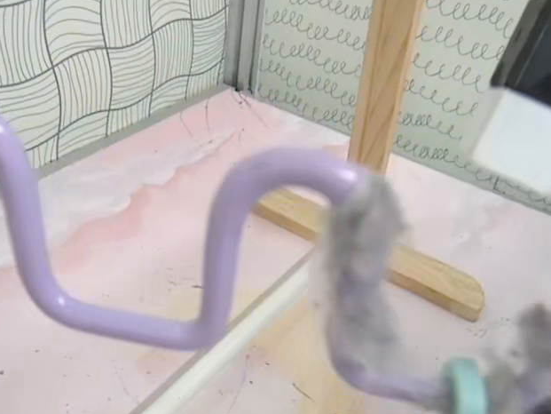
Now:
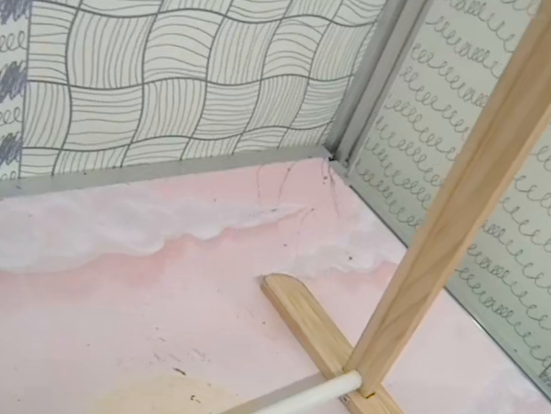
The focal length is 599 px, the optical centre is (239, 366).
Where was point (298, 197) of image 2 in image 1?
[225, 125]
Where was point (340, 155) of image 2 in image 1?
[242, 86]
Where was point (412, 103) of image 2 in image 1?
[289, 8]
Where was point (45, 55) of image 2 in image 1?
out of view
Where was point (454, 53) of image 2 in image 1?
out of view
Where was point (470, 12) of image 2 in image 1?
out of view
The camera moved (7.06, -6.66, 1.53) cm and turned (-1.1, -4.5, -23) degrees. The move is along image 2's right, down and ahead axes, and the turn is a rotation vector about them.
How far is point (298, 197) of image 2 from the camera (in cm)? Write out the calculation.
Match in image 1: (225, 125)
Lens distortion: small, but non-square pixels can throw off triangulation
Estimated depth ≈ 60.9 cm
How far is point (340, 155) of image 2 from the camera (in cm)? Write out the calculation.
Match in image 1: (242, 86)
Lens distortion: small, but non-square pixels can throw off triangulation
Estimated depth ≈ 72.6 cm
